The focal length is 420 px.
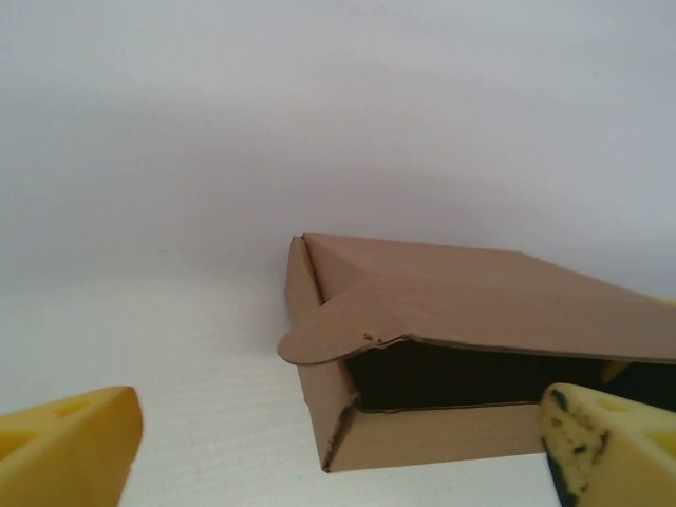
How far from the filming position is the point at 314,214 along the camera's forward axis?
0.248 m

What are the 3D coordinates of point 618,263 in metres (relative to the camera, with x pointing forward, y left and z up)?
(0.322, -0.223, -0.008)

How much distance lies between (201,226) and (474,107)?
21.7 cm

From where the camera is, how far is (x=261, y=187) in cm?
24.1

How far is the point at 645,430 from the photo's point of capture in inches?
2.71

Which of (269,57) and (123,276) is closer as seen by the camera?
(123,276)

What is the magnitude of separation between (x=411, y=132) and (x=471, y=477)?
8.74 inches

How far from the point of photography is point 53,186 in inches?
8.10

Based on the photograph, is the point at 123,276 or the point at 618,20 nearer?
the point at 123,276

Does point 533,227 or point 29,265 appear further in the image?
point 533,227

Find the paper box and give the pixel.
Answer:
[475,306]

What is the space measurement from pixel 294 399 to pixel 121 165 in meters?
0.155

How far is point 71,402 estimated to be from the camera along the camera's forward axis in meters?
0.084

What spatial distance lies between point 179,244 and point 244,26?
5.76 inches

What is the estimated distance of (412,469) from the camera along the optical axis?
0.767 ft

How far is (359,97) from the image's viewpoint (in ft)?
0.906

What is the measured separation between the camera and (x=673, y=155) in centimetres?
37.4

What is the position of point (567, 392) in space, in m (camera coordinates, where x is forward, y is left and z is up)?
(0.085, -0.048, -0.029)
